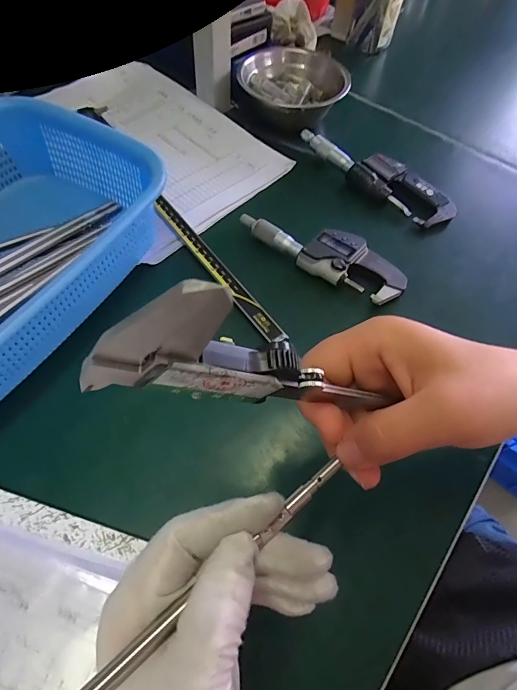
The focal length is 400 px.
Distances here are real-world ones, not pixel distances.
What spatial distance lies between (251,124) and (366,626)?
0.493m

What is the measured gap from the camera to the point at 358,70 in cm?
62.1

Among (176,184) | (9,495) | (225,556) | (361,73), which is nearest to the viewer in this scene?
(225,556)

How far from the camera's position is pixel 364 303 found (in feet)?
1.141

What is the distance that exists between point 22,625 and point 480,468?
0.298 meters

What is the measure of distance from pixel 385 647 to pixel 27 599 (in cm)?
20.4

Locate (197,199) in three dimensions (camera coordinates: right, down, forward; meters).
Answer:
(-0.062, -0.149, 0.404)

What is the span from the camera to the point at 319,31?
0.609m

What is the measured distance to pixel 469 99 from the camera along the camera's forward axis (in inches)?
54.34

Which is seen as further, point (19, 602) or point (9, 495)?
point (9, 495)

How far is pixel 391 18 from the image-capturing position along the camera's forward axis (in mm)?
544

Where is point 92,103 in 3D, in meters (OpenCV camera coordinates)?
(-0.203, -0.296, 0.484)

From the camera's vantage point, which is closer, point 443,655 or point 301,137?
point 443,655

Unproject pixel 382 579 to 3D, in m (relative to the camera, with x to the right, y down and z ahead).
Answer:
(0.078, 0.148, 0.249)

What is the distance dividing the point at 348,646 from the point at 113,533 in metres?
0.158

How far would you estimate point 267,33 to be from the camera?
48.5 centimetres

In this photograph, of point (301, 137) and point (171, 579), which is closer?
point (171, 579)

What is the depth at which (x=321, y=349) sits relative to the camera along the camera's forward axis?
0.190 m

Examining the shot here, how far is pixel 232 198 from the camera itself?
1.347ft

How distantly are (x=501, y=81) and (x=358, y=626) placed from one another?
1678mm

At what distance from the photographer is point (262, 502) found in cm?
16.2

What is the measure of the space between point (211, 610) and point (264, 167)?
16.23 inches

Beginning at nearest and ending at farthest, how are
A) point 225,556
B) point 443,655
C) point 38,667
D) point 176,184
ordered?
point 225,556 < point 38,667 < point 443,655 < point 176,184
